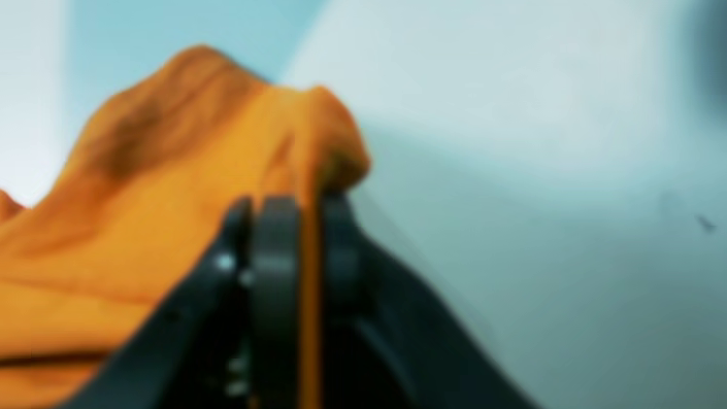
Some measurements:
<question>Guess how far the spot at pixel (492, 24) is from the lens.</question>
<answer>18.7 cm.</answer>
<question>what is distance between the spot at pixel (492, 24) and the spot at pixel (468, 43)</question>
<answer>0.9 cm.</answer>
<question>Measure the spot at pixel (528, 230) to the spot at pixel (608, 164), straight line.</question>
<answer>2.8 cm.</answer>
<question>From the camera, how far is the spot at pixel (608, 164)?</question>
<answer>17.3 cm.</answer>
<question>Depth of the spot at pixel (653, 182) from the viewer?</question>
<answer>16.9 cm.</answer>
